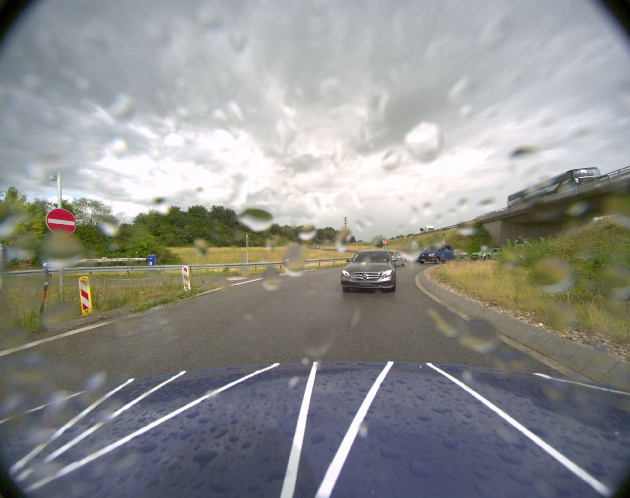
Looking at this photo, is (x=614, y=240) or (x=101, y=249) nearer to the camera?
(x=614, y=240)

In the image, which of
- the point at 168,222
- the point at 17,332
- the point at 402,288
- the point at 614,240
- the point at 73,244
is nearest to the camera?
the point at 17,332

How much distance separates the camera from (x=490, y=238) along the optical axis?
1562 inches

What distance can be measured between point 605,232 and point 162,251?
38.9 metres

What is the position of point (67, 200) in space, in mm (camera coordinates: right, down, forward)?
(-29444, -6049, 26147)

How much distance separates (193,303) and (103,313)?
2.63m

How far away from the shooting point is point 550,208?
26.2 metres

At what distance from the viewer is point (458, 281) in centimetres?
880

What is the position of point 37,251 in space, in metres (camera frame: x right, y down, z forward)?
(-25.95, 0.02, 20.59)

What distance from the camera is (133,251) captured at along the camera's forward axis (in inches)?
1020

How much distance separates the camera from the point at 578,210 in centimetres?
2379

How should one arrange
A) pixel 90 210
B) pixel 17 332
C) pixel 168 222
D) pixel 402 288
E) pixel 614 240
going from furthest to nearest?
pixel 168 222 > pixel 90 210 > pixel 614 240 > pixel 402 288 > pixel 17 332

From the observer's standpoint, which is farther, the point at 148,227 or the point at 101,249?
the point at 148,227

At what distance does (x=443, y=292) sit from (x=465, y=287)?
1535mm

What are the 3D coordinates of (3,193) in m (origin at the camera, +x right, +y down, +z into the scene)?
(-32.47, -5.99, 22.97)

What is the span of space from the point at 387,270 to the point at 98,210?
34352 millimetres

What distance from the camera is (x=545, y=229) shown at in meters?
34.9

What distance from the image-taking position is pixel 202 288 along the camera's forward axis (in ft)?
31.4

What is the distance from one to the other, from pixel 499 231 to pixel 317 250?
42.2 metres

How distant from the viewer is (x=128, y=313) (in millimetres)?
6161

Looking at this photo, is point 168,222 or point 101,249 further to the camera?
point 168,222

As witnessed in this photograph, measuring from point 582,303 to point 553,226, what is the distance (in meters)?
42.4

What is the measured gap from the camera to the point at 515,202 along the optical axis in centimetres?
3664
